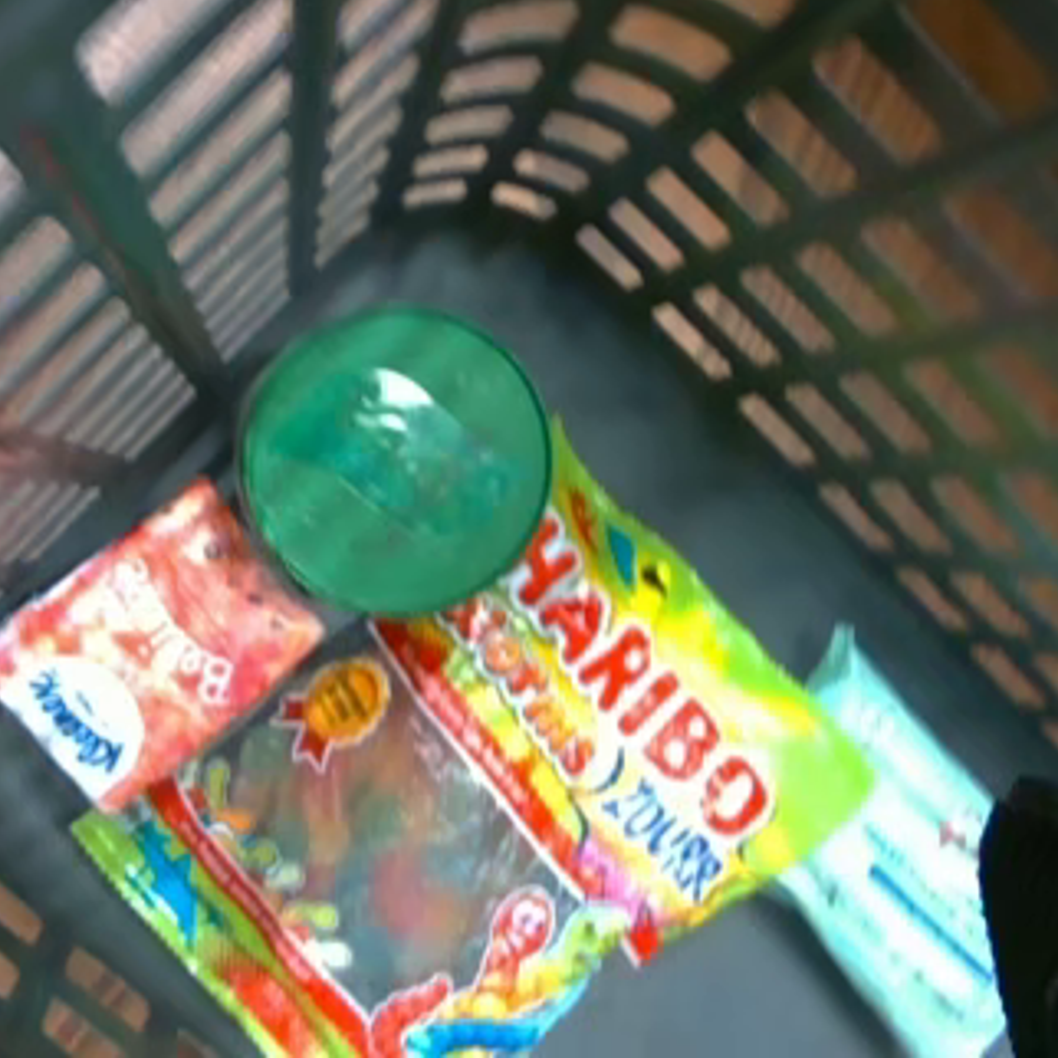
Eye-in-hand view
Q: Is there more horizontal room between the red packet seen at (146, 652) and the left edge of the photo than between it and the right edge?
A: no
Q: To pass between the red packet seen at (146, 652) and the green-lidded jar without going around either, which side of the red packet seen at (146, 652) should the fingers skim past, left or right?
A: right
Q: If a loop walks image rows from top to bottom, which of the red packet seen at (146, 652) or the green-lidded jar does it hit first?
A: the green-lidded jar
